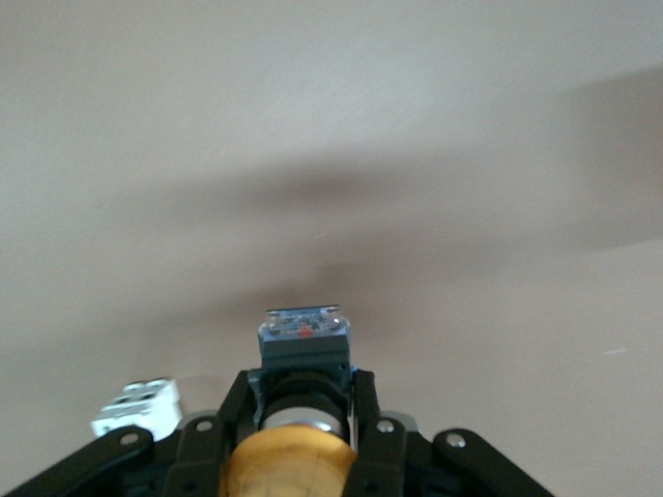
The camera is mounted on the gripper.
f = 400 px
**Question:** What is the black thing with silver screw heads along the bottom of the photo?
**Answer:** It looks like part of the gripper that the camera is mounted on.

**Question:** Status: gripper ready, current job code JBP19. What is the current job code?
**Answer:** The current job code is JBP19.

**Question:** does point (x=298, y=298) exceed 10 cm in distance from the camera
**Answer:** Yes

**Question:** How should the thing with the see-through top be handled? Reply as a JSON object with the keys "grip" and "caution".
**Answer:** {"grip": "hold it gently by its dark sides", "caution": "avoid pressing on or scratching the clear top"}

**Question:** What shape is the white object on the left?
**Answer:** Blocky, roughly rectangular

